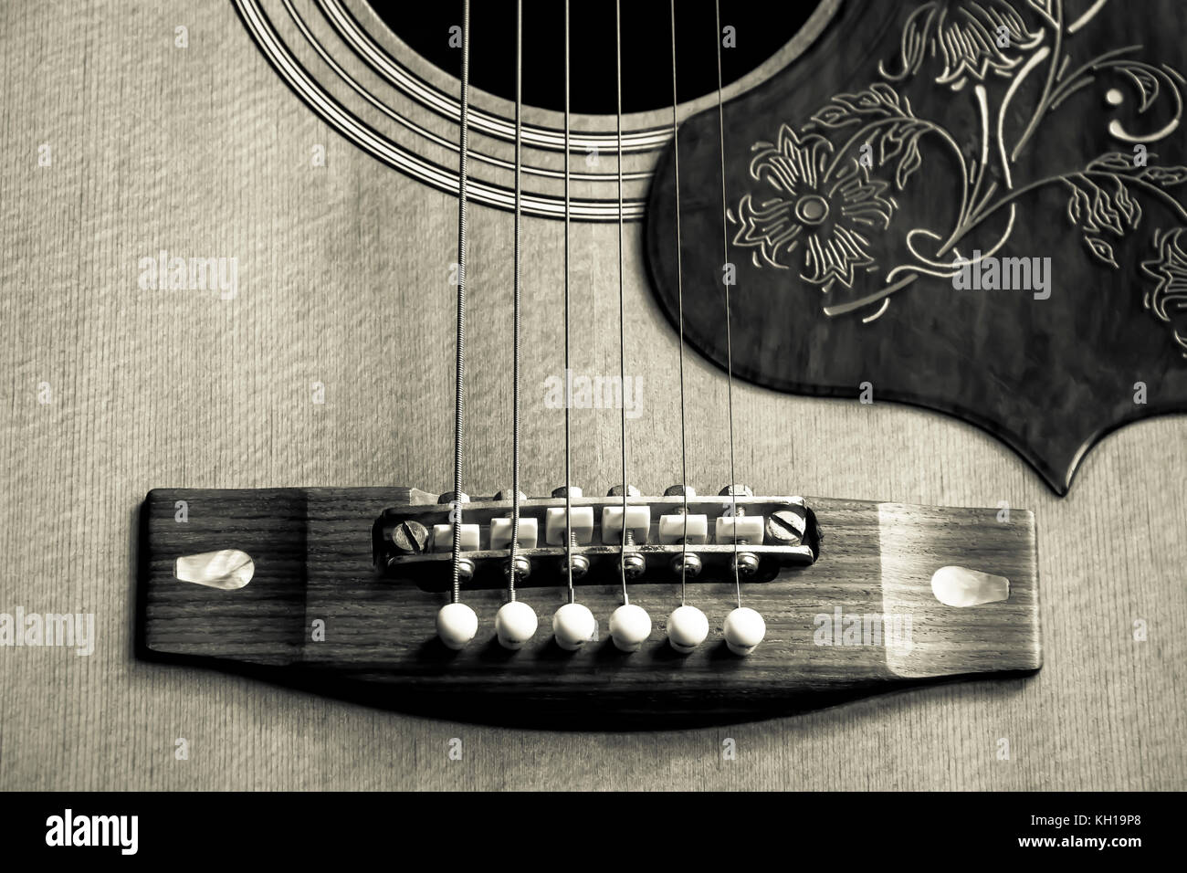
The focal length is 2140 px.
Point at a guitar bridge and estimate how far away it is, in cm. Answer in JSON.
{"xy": [596, 541], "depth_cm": 41.5}
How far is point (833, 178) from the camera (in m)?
0.469
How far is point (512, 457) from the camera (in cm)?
43.8
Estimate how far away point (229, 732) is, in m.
0.423
